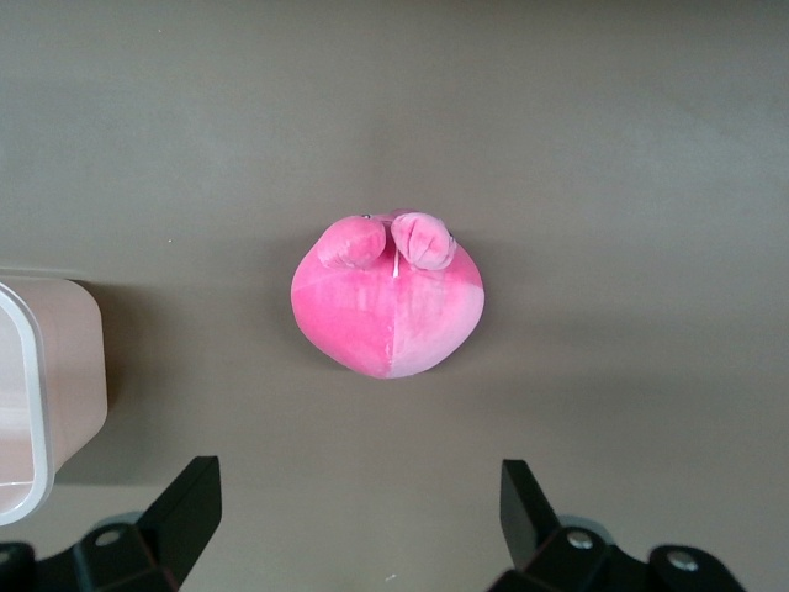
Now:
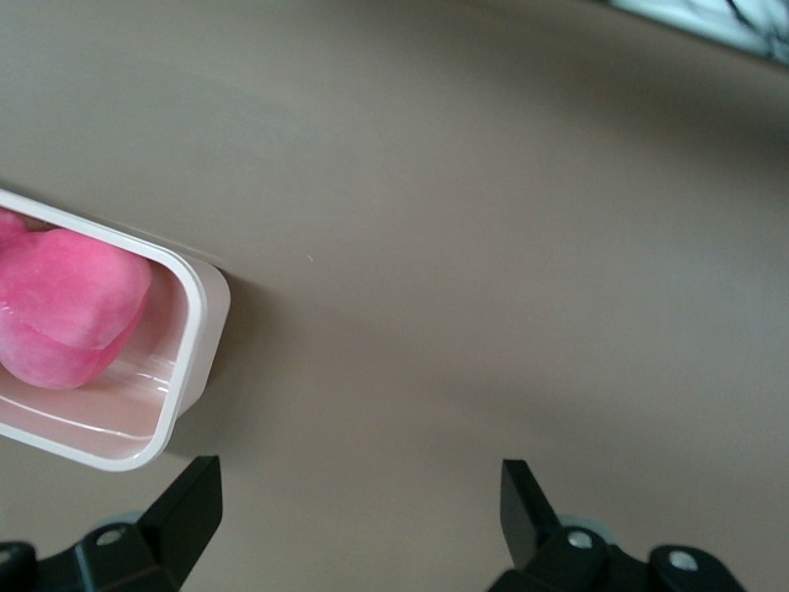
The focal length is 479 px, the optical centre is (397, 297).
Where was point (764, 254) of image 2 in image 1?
[644, 81]
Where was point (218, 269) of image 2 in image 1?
[76, 282]
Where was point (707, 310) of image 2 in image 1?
[601, 161]
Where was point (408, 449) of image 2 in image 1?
[339, 405]
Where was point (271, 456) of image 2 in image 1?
[205, 455]
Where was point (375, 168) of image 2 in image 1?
[201, 121]
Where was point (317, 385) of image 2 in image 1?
[224, 369]
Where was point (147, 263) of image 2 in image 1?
out of view
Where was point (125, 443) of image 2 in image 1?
[14, 493]
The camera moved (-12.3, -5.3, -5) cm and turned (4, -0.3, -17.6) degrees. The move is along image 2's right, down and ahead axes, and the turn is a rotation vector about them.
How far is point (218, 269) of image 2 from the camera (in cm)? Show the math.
Same point in image 1: (76, 282)
Lens distortion: small
Without the rotation = (76, 282) rotated by (-4, 0.3, 17.6) degrees = (96, 220)
Disparity in x = 96 - 218 = -122 px
Pixels from centre = 96 - 397 = -301 px
Depth = (focal length * move right - pixels from centre * move ahead) / disparity = (479 * (-12.3) - (-301) * (-5)) / (-122) = (-5891.7 - 1505) / (-122) = -7396.7 / (-122) = 60.6 cm
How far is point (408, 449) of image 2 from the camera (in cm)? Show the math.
Same point in image 1: (339, 405)
Lens distortion: small
Without the rotation = (339, 405) rotated by (-4, 0.3, 17.6) degrees = (305, 417)
Disparity in x = 305 - 408 = -103 px
Pixels from centre = 305 - 397 = -92 px
Depth = (focal length * move right - pixels from centre * move ahead) / disparity = (479 * (-12.3) - (-92) * (-5)) / (-103) = (-5891.7 - 460) / (-103) = -6351.7 / (-103) = 61.7 cm
